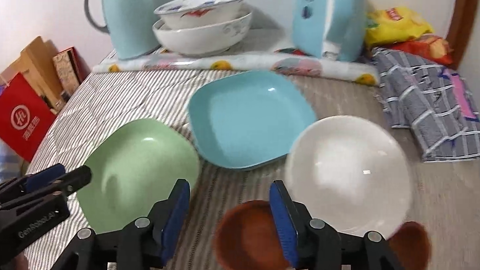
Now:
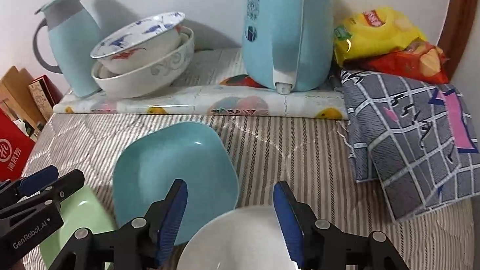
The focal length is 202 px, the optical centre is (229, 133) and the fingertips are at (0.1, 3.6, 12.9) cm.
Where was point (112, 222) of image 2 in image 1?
[194, 150]
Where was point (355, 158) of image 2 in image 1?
[390, 110]
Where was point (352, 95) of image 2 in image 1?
[383, 63]
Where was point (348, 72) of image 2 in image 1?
[379, 48]
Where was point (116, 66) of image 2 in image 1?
[186, 22]
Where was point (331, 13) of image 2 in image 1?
[365, 5]
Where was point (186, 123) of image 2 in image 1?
[259, 72]
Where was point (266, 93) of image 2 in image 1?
[318, 59]
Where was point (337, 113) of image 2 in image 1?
[372, 78]
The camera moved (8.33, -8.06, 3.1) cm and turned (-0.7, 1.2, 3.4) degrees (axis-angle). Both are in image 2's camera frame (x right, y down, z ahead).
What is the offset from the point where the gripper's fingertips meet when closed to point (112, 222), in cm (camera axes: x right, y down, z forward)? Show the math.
In image 1: (194, 150)
Lens distortion: too large to triangulate
Depth by eye ≈ 17.7 cm
Right of the camera ≈ -12.7 cm
Down from the camera ≈ 9.7 cm
From the fingertips = (right, down, depth) - fingertips = (-12.7, 9.7, 17.7) - (0.1, 3.6, 12.9) = (-12.8, 6.1, 4.8) cm
Between the fingers? no
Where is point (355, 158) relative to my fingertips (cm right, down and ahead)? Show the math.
In image 1: (390, 110)
Lens distortion: too large to triangulate
Depth by eye ≈ 20.0 cm
Right of the camera ≈ 14.6 cm
Down from the camera ≈ 2.9 cm
From the fingertips = (right, down, depth) - fingertips = (14.6, 2.9, 20.0) - (0.1, 3.6, 12.9) = (14.5, -0.7, 7.1) cm
Between the fingers? no
